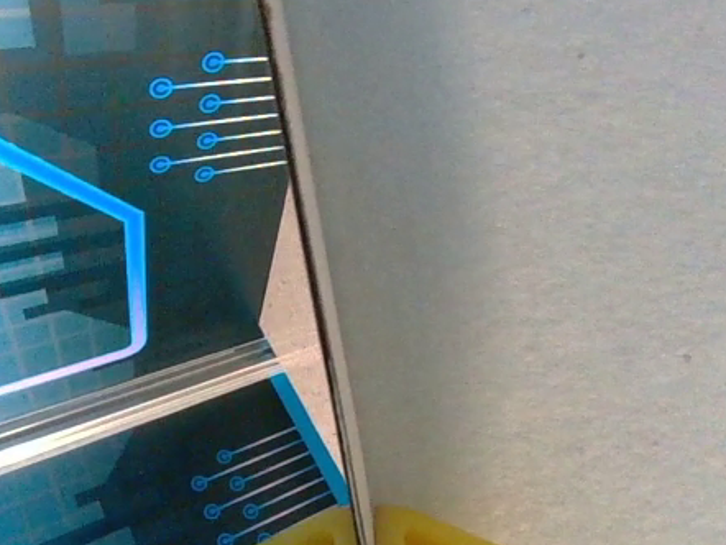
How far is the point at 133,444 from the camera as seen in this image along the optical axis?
73.5cm

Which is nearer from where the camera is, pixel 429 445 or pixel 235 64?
pixel 429 445

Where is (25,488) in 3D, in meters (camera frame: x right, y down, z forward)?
(-0.362, 0.232, 0.674)

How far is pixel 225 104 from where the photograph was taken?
20.46 inches

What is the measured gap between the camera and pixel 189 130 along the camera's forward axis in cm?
52.0

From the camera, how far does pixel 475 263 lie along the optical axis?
92mm

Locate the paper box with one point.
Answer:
[626, 235]

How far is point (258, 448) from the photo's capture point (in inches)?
30.27

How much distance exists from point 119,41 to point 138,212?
0.537 ft

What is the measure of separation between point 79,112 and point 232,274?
0.268 m

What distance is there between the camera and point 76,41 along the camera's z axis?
422 millimetres

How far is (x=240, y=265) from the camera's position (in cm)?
68.6

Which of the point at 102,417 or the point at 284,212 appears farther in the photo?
the point at 102,417

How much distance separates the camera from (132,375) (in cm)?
74.1

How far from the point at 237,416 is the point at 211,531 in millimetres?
145

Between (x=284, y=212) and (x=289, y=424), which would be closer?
(x=284, y=212)

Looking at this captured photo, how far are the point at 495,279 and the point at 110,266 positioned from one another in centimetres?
55.8

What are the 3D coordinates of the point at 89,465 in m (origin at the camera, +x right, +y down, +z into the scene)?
(-0.306, 0.216, 0.707)
